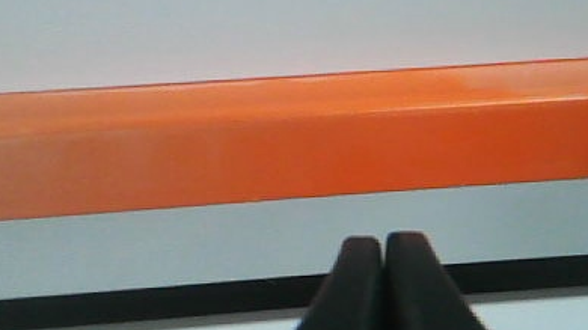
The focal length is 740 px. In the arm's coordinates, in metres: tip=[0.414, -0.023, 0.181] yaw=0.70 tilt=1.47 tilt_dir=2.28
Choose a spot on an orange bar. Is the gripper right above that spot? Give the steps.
Orange bar: at (147, 146)
Where the gripper would land: below the image
Gap right in the image ~ -0.053 m
Gap up in the image ~ 0.052 m
Image right, in the arm's axes = (cos(yaw), sin(yaw)) = (cos(0.70), sin(0.70)) = (0.765, 0.644)
Image up, in the arm's axes = (-sin(yaw), cos(yaw)) = (-0.644, 0.765)
Move = gap right * image right + gap up * image up = -0.053 * (0.765, 0.644) + 0.052 * (-0.644, 0.765) = (-0.074, 0.006) m
Goal = tip + move = (0.414, -0.023) + (-0.074, 0.006) = (0.340, -0.017) m
Distance to move = sqrt((-0.074)**2 + 0.006**2) = 0.074 m
Lined up (within 0.02 m)? 0.074 >= 0.02, so no
